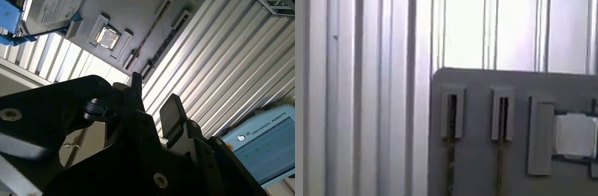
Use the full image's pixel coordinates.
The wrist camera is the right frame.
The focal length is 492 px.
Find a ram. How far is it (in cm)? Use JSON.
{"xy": [499, 190], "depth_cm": 36.5}
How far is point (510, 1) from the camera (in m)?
0.366
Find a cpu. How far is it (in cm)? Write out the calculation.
Position in the image: (575, 136)
Edges: (576, 159), (577, 113)
Span in the image = √((577 − 576)² + (159 − 113)²) = 46 px
True span ≈ 3.4 cm
Depth = focal length × true span ÷ span in the image = 492 × 3.4 ÷ 46 = 36.4 cm
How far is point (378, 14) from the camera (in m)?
0.365
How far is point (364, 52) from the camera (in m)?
0.366
